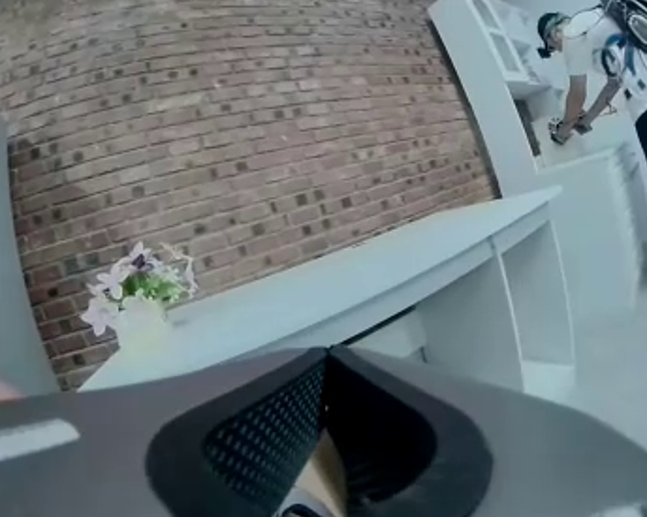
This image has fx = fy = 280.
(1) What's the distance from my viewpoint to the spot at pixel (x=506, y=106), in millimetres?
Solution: Seen from the camera, the spot at pixel (x=506, y=106) lies at a depth of 1131 mm.
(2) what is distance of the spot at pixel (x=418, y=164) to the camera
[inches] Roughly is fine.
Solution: In camera coordinates, the spot at pixel (x=418, y=164) has a depth of 49 in.
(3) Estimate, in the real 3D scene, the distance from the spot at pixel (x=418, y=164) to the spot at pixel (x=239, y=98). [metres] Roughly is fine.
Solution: The vector from the spot at pixel (x=418, y=164) to the spot at pixel (x=239, y=98) has a length of 0.84 m.
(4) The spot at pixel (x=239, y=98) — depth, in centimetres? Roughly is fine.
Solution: In camera coordinates, the spot at pixel (x=239, y=98) has a depth of 93 cm.
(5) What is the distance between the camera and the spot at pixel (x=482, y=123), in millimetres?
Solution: The spot at pixel (x=482, y=123) lies at roughly 1297 mm from the camera.
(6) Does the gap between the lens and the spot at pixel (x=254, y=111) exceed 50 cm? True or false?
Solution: true
